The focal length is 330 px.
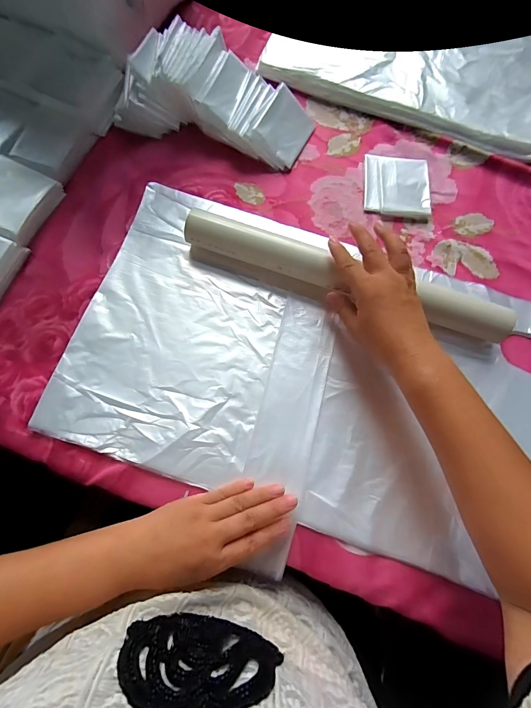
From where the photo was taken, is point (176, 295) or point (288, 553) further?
point (176, 295)

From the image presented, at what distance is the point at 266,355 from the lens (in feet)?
1.16

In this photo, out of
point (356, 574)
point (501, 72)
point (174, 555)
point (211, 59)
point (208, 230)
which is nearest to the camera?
point (174, 555)

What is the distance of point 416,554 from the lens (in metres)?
0.30

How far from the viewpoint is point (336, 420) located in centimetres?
33.9

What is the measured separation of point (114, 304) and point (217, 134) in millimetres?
250

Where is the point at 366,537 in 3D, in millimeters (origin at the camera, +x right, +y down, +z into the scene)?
(95, 173, 307)

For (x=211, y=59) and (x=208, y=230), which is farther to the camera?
(x=211, y=59)

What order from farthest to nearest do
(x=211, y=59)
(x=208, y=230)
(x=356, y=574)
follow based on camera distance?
1. (x=211, y=59)
2. (x=208, y=230)
3. (x=356, y=574)

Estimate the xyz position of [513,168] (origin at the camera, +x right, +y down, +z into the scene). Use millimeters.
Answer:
(326, -244, 429)

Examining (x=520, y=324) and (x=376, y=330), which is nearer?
(x=376, y=330)

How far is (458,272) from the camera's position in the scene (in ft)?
1.28

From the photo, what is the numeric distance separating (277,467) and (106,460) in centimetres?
17.2

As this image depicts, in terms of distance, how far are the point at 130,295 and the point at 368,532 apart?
13.60 inches

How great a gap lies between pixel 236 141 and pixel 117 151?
14.9cm

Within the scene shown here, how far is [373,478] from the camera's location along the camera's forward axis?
1.067ft

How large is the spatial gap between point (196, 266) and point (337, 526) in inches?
12.33

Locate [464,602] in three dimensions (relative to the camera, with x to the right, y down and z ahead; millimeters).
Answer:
(176, 221, 290)

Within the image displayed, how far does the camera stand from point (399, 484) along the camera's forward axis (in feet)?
1.06

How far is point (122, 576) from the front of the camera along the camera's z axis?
10.34 inches

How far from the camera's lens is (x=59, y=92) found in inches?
14.54

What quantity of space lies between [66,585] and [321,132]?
0.56 metres

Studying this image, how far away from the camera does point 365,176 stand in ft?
1.37
